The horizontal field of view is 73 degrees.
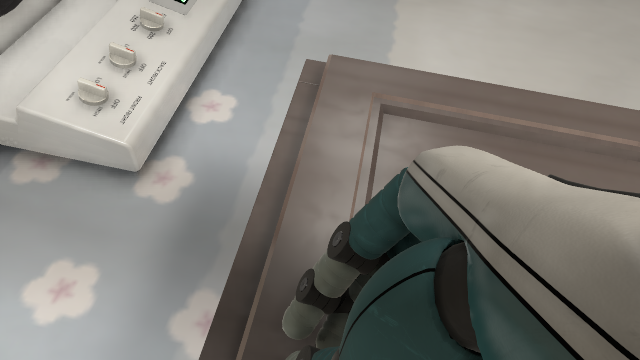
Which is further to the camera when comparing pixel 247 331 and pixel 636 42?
pixel 636 42

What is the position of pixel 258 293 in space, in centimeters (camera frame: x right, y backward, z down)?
(-3.3, -23.1, 6.0)

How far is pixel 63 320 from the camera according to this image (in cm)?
52.7

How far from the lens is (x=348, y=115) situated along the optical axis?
321mm

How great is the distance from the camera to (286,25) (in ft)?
3.148

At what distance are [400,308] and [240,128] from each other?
0.689 m

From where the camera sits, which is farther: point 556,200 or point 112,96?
point 112,96

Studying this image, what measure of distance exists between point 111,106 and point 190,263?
0.261 meters

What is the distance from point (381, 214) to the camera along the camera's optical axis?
0.149 meters

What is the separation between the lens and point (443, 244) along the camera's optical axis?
0.092 meters

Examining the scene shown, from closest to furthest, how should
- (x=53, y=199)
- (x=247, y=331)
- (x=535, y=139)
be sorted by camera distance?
(x=247, y=331) < (x=535, y=139) < (x=53, y=199)

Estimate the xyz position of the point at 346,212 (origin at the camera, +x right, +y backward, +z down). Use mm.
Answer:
(16, -266, 20)

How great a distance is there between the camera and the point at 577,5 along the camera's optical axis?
1120 mm

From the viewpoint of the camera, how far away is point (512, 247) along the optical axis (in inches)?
2.84

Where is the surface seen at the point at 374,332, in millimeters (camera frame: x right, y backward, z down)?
(12, -95, 33)

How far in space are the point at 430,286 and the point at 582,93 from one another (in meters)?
0.975

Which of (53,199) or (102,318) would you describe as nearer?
(102,318)

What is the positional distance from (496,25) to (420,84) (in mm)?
810

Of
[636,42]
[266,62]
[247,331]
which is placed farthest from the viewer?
[636,42]

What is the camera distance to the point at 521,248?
0.071 meters

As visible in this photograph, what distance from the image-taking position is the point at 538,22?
3.450 ft

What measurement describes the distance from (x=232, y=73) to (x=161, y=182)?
11.18 inches

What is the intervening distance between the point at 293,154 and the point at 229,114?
0.482m
